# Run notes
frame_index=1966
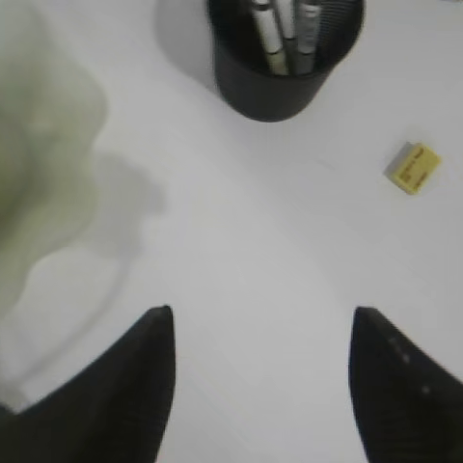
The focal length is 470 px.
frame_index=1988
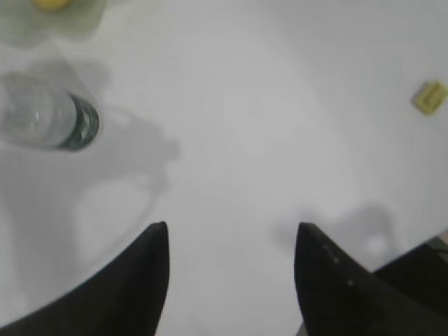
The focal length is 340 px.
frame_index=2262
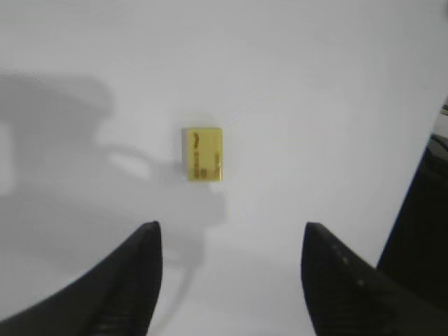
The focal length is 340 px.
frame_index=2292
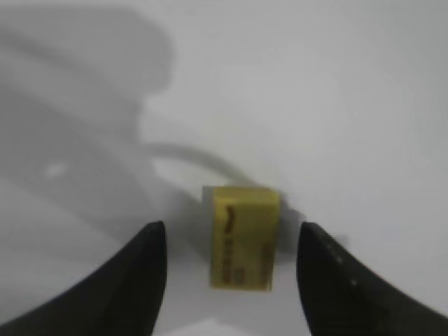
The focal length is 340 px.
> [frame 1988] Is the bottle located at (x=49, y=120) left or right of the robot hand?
From what I can see, left.
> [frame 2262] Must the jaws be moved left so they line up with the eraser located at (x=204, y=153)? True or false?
true
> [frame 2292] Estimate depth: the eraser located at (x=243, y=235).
Approximately 0.111 meters.
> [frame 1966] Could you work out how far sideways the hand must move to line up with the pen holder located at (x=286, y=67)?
Probably 0.018 meters to the right.
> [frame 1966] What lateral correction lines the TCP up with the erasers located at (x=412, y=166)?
0.110 meters to the right to line up with the erasers located at (x=412, y=166).
